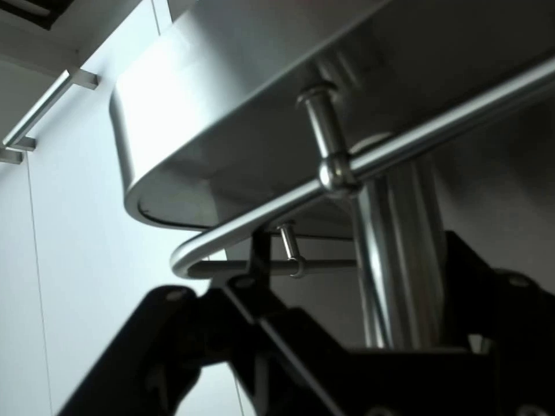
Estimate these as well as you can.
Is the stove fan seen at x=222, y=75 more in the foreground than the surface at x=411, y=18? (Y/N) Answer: N
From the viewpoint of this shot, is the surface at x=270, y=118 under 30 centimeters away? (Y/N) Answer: Y
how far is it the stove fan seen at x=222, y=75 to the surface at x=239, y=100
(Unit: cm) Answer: They're about 1.2 centimeters apart.
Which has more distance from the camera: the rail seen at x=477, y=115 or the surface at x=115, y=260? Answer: The surface at x=115, y=260 is the more distant one.
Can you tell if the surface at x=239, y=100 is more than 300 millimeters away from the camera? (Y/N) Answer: N
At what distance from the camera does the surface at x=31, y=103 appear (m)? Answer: That's 0.987 meters.
